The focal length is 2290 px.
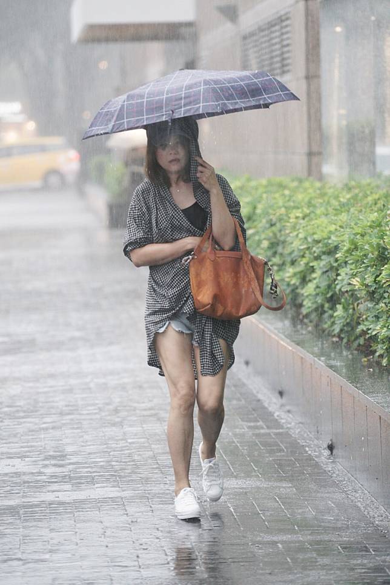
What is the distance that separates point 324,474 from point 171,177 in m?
2.12

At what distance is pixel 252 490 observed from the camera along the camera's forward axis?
11.2m

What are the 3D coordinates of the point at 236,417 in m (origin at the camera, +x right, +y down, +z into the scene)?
(0.26, 0.79, 14.47)

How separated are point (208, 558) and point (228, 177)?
22.6m

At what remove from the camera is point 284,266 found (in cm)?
1792

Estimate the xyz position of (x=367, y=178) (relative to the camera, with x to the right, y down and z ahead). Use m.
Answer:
(1.73, -1.14, 23.03)

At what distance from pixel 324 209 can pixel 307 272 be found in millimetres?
1186

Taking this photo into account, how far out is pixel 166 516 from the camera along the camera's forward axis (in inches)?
407

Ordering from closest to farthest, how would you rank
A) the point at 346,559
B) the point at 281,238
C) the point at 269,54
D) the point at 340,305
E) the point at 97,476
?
the point at 346,559
the point at 97,476
the point at 340,305
the point at 281,238
the point at 269,54

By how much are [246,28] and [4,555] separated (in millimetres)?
23921

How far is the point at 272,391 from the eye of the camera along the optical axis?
52.5ft

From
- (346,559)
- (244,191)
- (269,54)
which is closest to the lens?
(346,559)

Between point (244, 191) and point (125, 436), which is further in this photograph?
point (244, 191)

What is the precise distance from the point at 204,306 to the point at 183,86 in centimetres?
97

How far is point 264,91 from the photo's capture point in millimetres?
10297

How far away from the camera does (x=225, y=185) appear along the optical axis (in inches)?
417

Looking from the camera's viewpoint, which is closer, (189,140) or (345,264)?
(189,140)

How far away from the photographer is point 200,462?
483 inches

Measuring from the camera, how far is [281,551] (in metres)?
9.35

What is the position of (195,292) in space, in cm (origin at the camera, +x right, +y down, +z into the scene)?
(0, 0, 1013)

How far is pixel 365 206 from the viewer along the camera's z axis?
1625 cm

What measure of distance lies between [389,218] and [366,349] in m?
0.94
